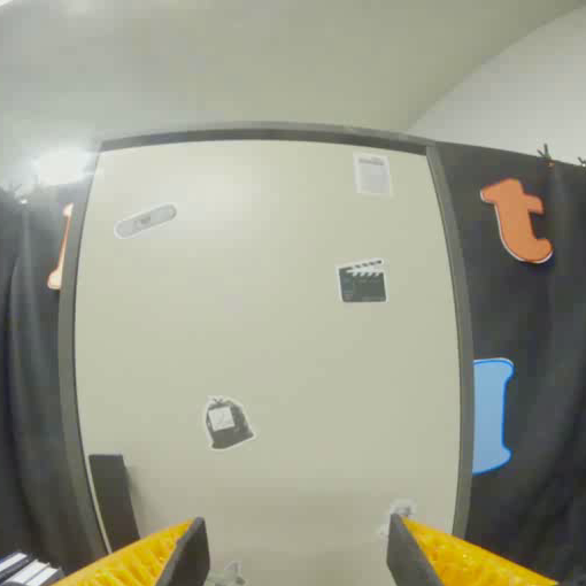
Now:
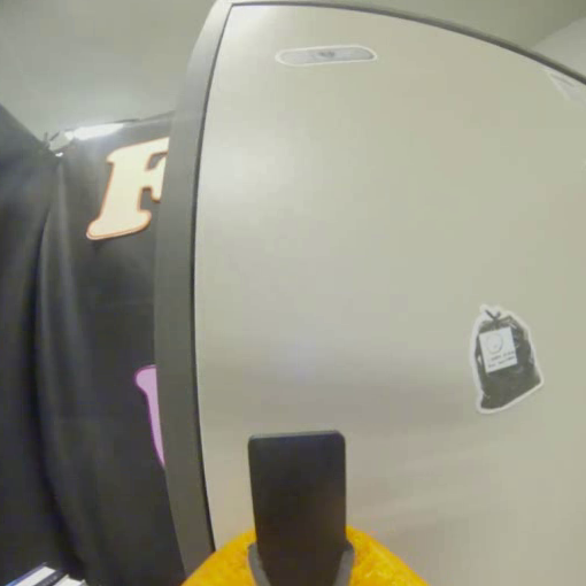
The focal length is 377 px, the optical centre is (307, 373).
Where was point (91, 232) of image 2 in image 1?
[50, 282]
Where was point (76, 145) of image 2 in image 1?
[39, 193]
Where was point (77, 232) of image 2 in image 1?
[40, 277]
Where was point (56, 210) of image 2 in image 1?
[23, 257]
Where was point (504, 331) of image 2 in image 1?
[225, 409]
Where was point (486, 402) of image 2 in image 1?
[215, 445]
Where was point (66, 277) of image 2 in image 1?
[31, 315]
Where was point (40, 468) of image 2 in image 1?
[16, 478]
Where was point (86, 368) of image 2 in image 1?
[50, 396]
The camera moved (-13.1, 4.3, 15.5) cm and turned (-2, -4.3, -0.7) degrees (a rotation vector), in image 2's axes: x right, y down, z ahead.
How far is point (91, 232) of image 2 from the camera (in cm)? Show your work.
Match in image 1: (50, 282)
Lens distortion: too large to triangulate
Depth by eye: about 68.4 cm
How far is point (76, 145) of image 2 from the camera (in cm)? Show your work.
Match in image 1: (39, 193)
Lens distortion: too large to triangulate
Depth by eye: about 69.7 cm
